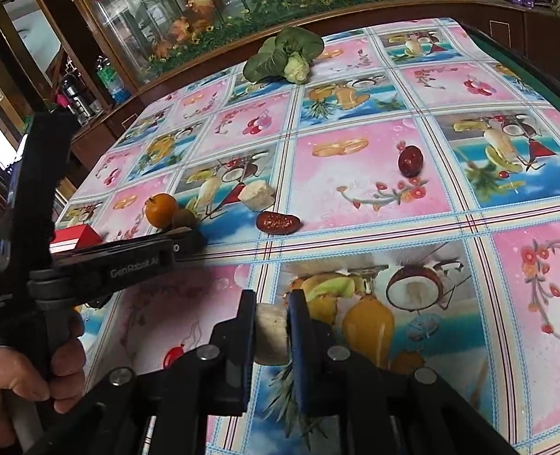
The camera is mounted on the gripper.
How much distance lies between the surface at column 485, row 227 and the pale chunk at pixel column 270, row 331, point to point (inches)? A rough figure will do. I get 6 inches.
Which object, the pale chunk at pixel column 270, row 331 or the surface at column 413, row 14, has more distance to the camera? The surface at column 413, row 14, it's more distant.
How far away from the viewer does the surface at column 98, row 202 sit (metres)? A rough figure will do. 0.39 metres.
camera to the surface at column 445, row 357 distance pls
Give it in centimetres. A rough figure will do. The camera is 11 centimetres from the surface at column 445, row 357.
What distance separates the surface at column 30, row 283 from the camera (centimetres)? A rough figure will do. It's about 9 centimetres away.
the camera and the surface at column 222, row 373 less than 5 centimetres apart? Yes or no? no
